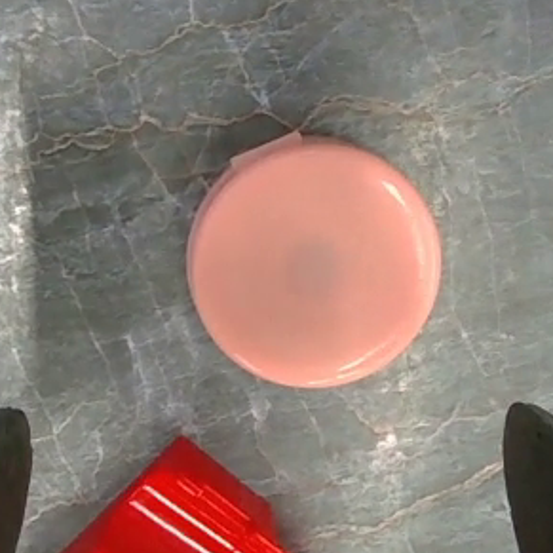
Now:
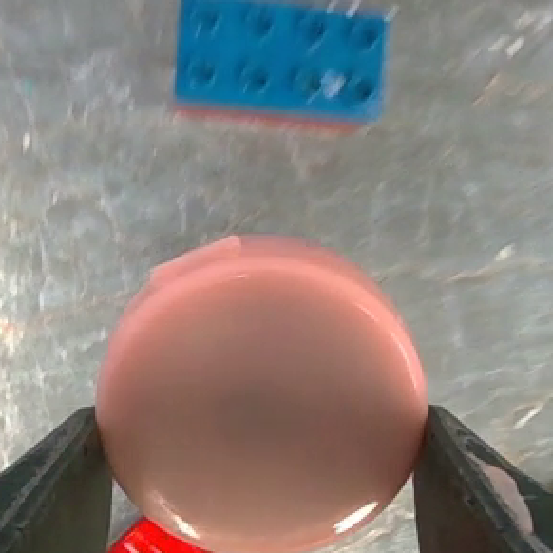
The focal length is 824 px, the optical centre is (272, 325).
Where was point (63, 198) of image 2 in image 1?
out of view
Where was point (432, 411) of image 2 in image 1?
on the gripper
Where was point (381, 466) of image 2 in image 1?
moved
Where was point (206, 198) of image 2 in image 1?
out of view
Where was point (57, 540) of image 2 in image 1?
on the gripper
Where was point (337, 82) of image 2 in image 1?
out of view
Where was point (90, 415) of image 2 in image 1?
on the gripper
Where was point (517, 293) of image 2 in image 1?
out of view
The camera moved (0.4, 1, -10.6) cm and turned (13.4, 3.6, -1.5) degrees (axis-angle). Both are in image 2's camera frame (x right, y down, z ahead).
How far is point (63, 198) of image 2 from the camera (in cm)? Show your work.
Same point in image 1: out of view, so can't triangulate
Depth ≈ 27.9 cm
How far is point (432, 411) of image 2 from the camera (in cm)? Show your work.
Same point in image 1: it moves with the camera, so can't triangulate
Depth ≈ 13.9 cm
